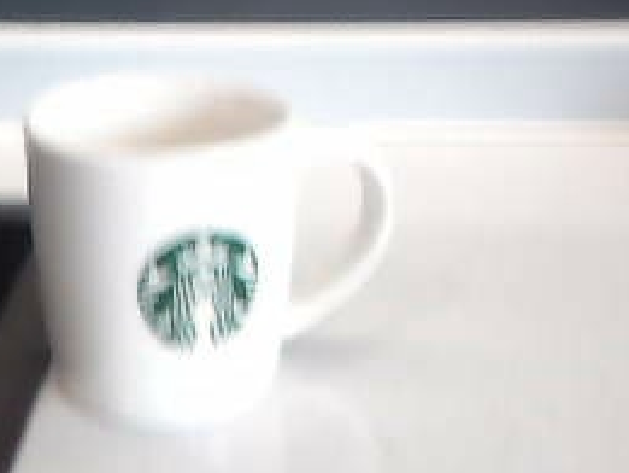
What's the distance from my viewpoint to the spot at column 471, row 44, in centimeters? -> Looks like 59.9 cm.
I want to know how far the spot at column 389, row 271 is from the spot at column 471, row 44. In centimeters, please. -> Around 19.4 cm.
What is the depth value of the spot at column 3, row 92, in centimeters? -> Roughly 59.5 cm.
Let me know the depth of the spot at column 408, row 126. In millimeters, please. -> 614 mm.
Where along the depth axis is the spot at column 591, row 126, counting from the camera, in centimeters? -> Its depth is about 62.0 cm.
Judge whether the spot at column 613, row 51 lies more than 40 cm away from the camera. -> Yes.
